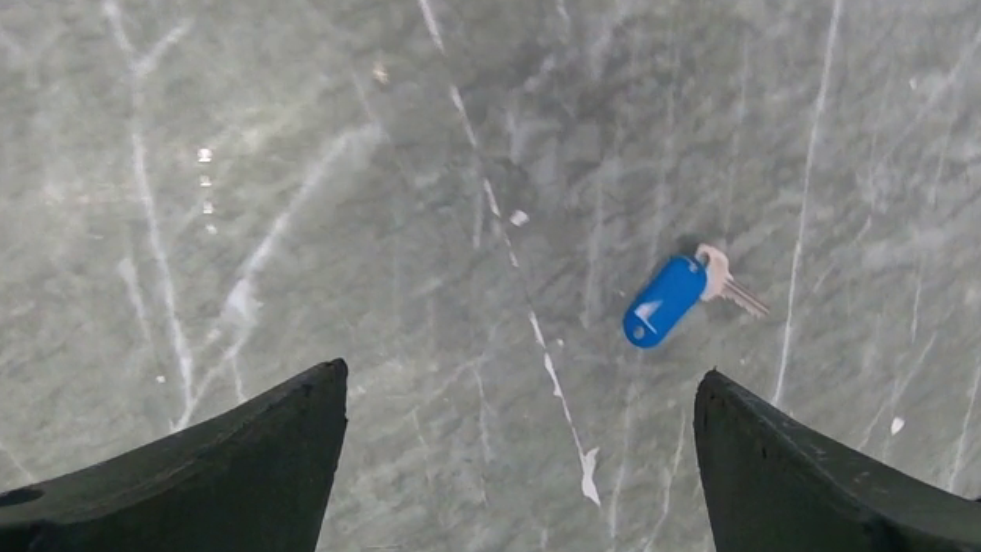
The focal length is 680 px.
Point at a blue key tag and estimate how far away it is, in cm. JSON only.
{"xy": [671, 295], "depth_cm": 30.6}
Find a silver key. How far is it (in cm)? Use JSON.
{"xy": [721, 287], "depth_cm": 32.5}
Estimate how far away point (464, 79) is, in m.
0.277
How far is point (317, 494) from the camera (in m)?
0.133
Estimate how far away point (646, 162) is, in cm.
30.4
